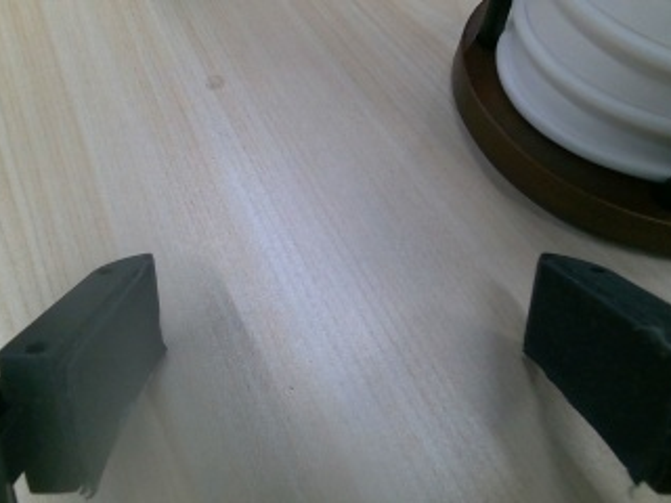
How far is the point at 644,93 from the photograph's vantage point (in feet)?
0.314

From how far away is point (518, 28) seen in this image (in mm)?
115

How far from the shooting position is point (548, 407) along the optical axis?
3.84 inches

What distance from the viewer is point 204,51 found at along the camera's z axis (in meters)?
0.146

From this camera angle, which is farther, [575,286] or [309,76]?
[309,76]

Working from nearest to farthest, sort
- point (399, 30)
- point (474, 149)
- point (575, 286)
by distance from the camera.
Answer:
point (575, 286)
point (474, 149)
point (399, 30)

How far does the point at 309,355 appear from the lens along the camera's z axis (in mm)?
100

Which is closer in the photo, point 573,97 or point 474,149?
point 573,97

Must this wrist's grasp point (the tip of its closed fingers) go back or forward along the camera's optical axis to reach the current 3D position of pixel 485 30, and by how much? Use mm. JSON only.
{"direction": "forward", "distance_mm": 20}

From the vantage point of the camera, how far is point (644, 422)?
0.064 metres

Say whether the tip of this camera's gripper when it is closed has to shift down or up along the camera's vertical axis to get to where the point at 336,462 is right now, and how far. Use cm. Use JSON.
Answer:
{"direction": "down", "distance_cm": 3.5}

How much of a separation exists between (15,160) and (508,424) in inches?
5.58

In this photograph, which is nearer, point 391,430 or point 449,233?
point 391,430

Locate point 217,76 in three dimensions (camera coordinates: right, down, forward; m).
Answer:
(-0.037, -0.055, 0.141)

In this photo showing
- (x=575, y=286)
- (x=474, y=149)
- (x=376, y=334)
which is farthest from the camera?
(x=474, y=149)

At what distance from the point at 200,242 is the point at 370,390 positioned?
5.4 cm

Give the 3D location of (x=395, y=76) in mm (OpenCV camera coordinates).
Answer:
(18, -55, 144)

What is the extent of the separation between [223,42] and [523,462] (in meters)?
0.145

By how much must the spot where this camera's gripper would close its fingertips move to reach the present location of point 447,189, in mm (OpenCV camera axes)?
(29, -23, 11)

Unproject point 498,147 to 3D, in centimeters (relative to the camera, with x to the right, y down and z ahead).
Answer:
(4.2, -2.7, 12.2)

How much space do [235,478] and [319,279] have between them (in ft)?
0.151

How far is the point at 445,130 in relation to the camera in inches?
5.27

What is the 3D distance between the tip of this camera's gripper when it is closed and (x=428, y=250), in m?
0.023

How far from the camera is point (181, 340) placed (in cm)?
10.0

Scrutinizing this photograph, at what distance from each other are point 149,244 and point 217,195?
0.021 meters

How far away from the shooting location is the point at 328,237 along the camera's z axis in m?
0.115

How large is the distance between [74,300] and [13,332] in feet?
0.145
